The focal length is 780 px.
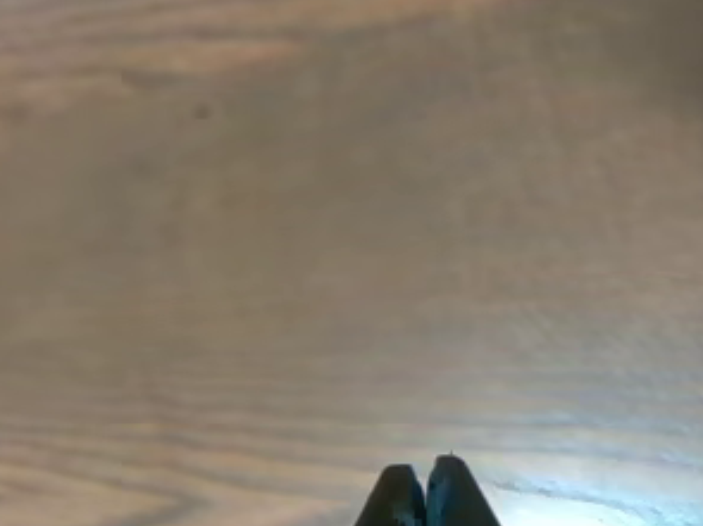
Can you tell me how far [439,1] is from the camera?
0.282 metres

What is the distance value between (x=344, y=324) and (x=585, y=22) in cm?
13.8

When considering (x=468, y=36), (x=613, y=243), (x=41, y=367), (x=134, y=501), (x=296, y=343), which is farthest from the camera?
(x=41, y=367)

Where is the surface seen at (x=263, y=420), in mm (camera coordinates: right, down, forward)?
(-33, 61, 308)

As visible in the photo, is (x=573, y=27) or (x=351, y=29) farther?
(x=351, y=29)

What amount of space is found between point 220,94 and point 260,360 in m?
0.114

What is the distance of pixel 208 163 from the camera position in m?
0.332

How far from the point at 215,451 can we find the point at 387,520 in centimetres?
25.3

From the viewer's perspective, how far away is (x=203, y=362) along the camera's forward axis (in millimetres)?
325

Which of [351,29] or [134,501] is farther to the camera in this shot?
[134,501]

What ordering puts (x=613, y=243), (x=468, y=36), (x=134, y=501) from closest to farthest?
(x=613, y=243), (x=468, y=36), (x=134, y=501)

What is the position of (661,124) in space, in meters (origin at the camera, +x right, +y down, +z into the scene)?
(0.099, -0.044, 0.238)

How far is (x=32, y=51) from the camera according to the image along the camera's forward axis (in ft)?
1.299

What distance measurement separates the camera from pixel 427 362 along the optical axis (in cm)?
27.4

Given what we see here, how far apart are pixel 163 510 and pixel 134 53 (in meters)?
0.202

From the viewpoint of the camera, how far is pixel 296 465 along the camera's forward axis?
299 mm

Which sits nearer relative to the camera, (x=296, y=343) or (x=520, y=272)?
(x=520, y=272)

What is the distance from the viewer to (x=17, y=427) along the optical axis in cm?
37.9

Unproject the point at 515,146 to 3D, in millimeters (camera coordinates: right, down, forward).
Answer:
(57, -40, 263)

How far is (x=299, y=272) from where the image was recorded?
0.305 m

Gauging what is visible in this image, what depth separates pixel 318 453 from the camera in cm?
29.4

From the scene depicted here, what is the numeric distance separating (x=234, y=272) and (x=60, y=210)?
0.109 meters

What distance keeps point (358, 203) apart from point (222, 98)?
83 mm
